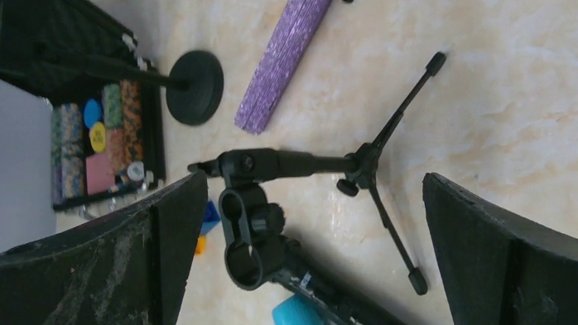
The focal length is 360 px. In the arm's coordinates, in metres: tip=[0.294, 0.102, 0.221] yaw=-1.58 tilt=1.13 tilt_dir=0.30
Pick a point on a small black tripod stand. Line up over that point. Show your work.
Small black tripod stand: at (266, 258)
Spot straight below the gripper: (443, 185)
Error right in the image: about -0.050 m
Error up in the image: about -0.040 m
Image right, in the arm's axes = (cos(yaw), sin(yaw)) = (cos(-1.58), sin(-1.58)) = (-0.009, -1.000)
Image up, in the arm's axes = (-sin(yaw), cos(yaw)) = (1.000, -0.009)
Move = error right * image right + error up * image up = -0.050 * (-0.009, -1.000) + (-0.040) * (1.000, -0.009) = (-0.040, 0.050) m
Target = tip + move = (0.294, 0.102) + (-0.040, 0.050) = (0.254, 0.152) m
Distance to move = sqrt((-0.040)^2 + 0.050^2) = 0.064 m
Already lined up (within 0.02 m)? 0.064 >= 0.02, so no
